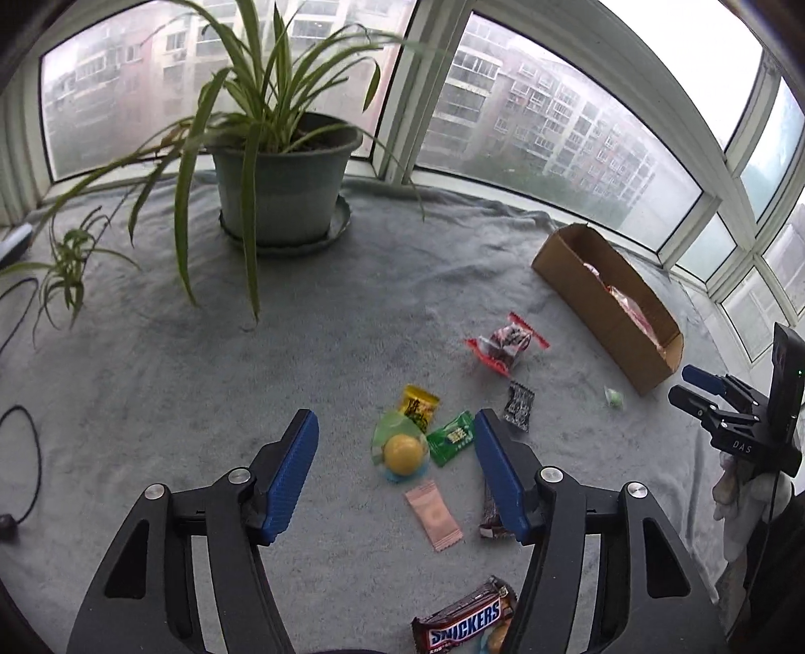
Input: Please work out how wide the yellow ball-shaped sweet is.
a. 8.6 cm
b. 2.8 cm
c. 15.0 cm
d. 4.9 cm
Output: b.
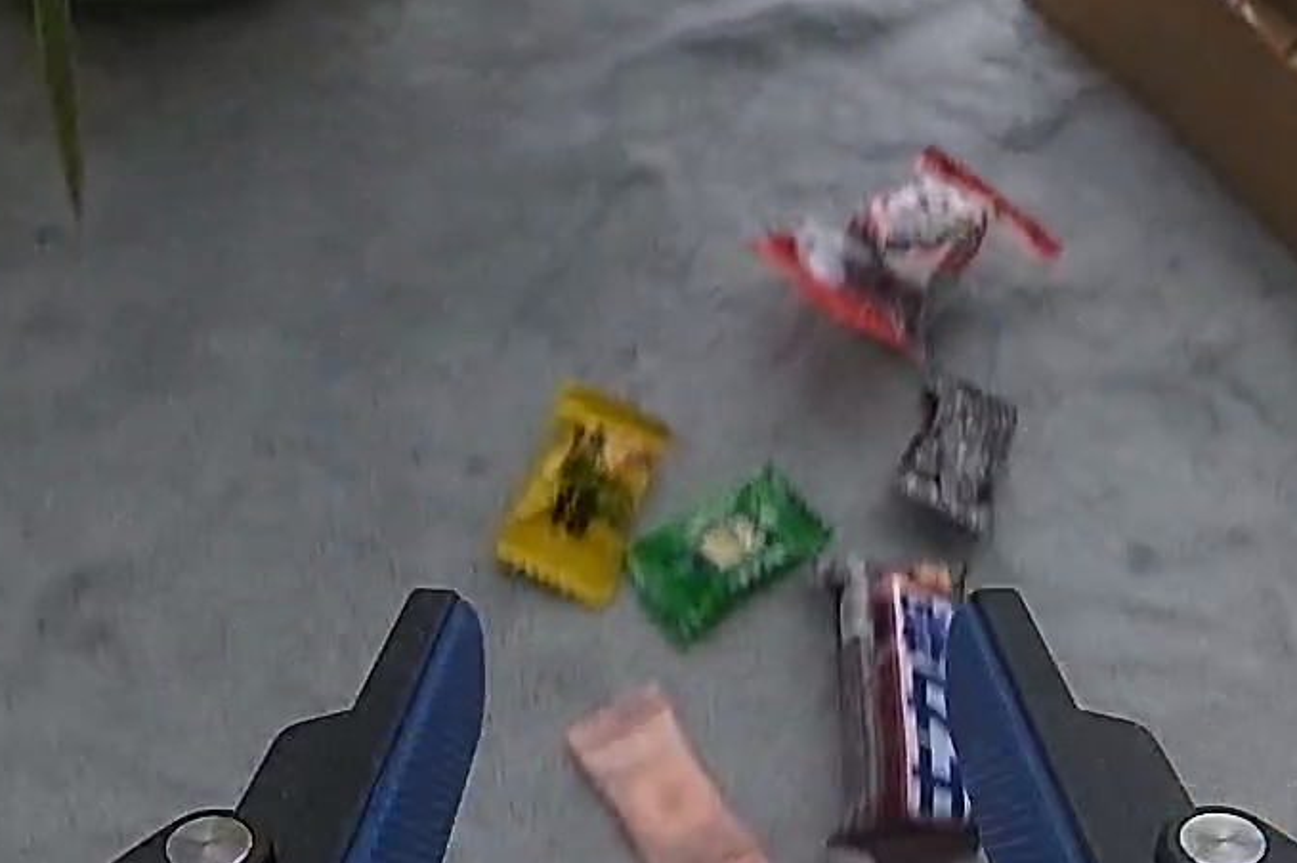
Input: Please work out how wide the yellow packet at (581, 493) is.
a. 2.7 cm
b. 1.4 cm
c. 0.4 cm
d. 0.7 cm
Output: a.
